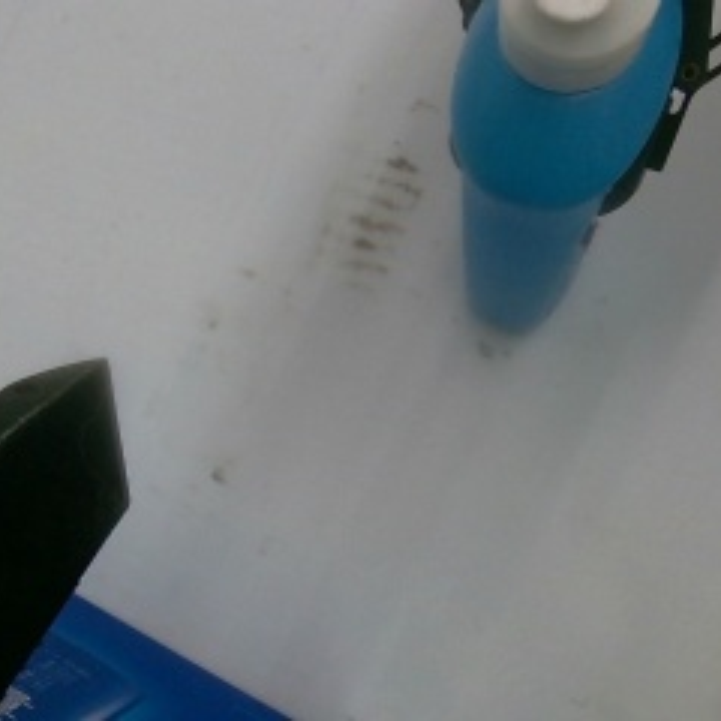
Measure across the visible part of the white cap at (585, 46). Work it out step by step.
Actual size ≈ 2.8 cm
Endpoints: (503, 46), (638, 46)
Size in the image = 638 - 503 = 135 px
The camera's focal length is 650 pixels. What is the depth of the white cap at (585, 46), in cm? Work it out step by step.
Depth = focal length × actual size / size in the image = 650 × 2.8 / 135 = 13.5 cm
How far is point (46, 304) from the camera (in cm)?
34.5
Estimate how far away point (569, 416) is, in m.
0.308
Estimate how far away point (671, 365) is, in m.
0.306
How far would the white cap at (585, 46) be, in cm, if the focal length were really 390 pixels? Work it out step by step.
Depth = focal length × actual size / size in the image = 390 × 2.8 / 135 = 8.1 cm
